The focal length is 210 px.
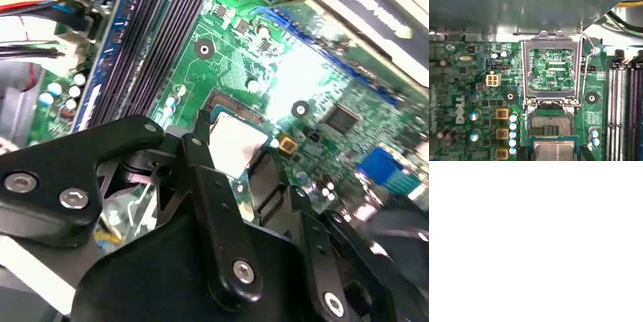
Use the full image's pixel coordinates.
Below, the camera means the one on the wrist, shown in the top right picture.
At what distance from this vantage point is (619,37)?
0.189 metres

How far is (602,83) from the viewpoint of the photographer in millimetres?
188

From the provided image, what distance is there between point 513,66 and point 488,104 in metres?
0.041

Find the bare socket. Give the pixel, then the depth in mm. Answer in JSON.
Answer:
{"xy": [550, 125], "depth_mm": 188}

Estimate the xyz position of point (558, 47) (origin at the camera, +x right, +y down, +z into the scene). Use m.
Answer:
(0.018, -0.026, 0.165)

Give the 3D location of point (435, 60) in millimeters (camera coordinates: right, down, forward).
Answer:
(-90, -18, 186)

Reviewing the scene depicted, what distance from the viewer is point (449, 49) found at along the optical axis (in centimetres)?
18.9

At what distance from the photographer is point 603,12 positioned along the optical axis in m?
0.106

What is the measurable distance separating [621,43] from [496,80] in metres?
0.120

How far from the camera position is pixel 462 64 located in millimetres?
190

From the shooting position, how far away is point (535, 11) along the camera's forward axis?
0.110 m

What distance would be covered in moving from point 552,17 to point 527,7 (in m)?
0.023

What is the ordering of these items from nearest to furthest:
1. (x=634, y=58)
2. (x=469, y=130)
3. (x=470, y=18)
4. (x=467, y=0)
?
(x=467, y=0)
(x=470, y=18)
(x=634, y=58)
(x=469, y=130)

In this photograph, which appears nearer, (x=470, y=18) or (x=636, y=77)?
(x=470, y=18)

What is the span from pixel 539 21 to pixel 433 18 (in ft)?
0.226

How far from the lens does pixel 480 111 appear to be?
7.58 inches

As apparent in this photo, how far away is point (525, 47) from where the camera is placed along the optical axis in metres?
0.162

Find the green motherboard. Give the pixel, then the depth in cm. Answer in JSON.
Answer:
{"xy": [459, 102], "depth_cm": 19.3}

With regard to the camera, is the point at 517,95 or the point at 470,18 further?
the point at 517,95
